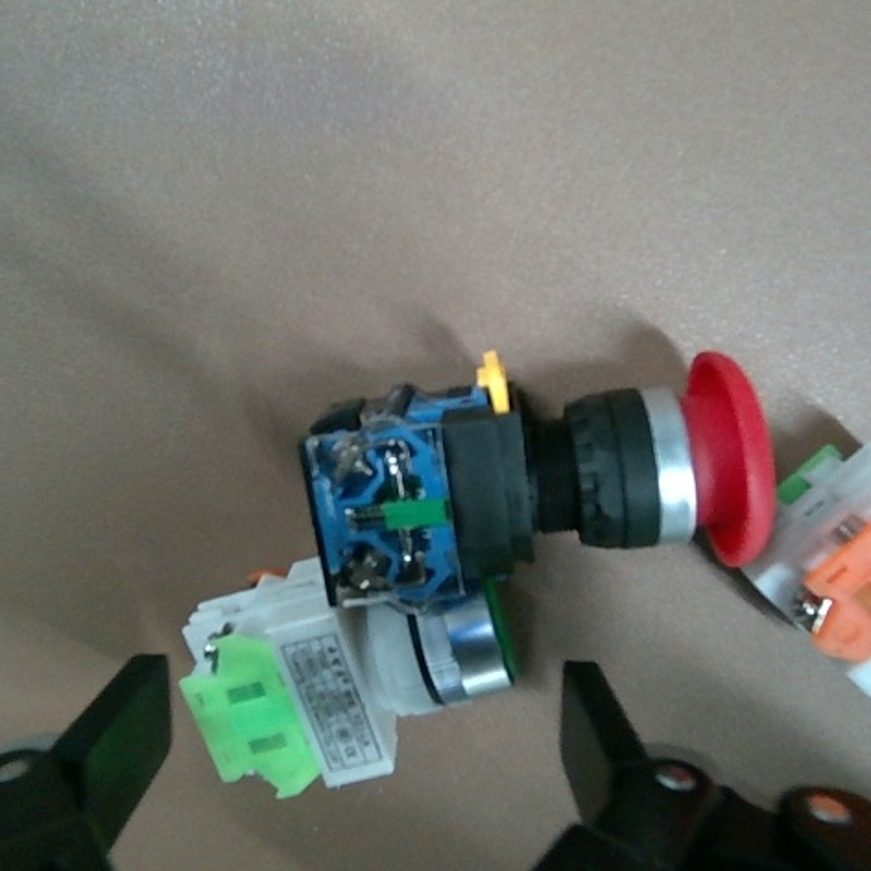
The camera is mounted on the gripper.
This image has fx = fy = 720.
Reading the objects left to right like words in a sentence, does the green button at pixel (351, 680) come before or after the red-capped switch at pixel (552, 486)?
before
Seen from the camera, does reaching the red-capped switch at pixel (552, 486) from its left put the hand between the green button at pixel (351, 680) and the red-capped switch at pixel (552, 486)?
yes
